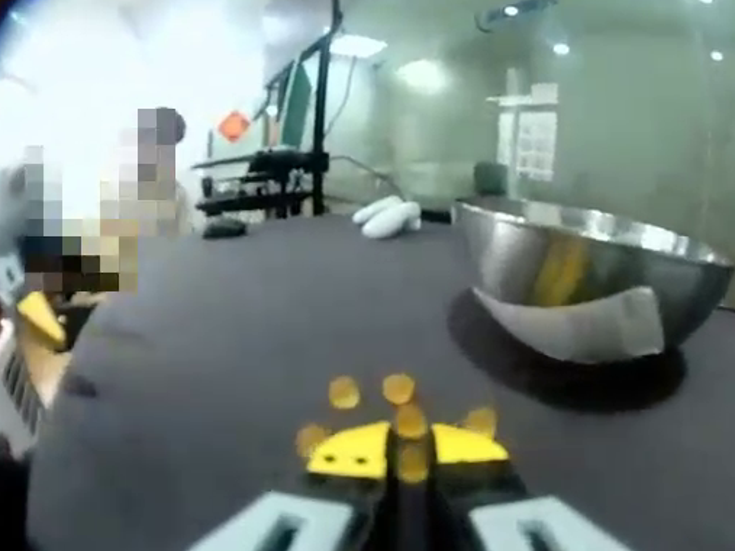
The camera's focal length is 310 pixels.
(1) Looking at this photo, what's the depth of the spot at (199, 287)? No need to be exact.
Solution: Approx. 30 centimetres.
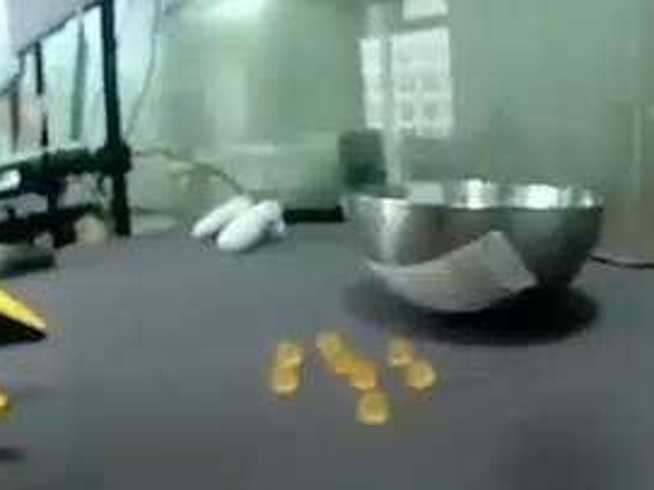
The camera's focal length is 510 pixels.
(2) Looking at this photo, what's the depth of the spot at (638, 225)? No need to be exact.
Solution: Approx. 56 centimetres.
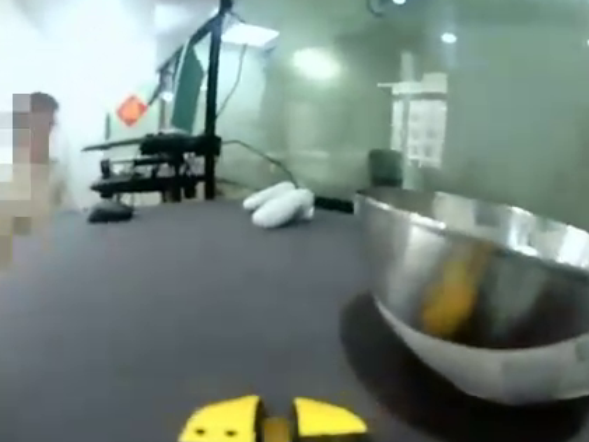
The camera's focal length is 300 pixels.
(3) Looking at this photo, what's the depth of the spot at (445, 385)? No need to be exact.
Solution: Approx. 13 centimetres.
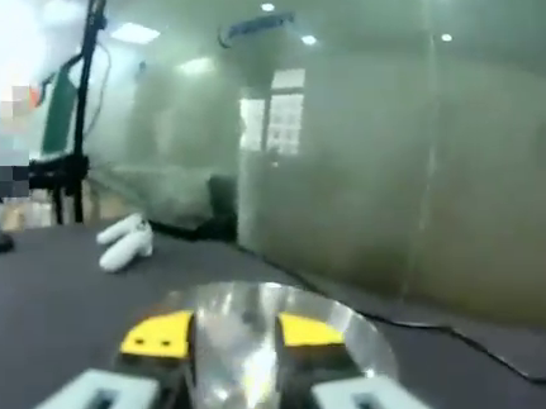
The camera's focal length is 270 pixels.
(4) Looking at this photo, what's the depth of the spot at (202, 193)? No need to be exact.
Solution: Approx. 72 centimetres.
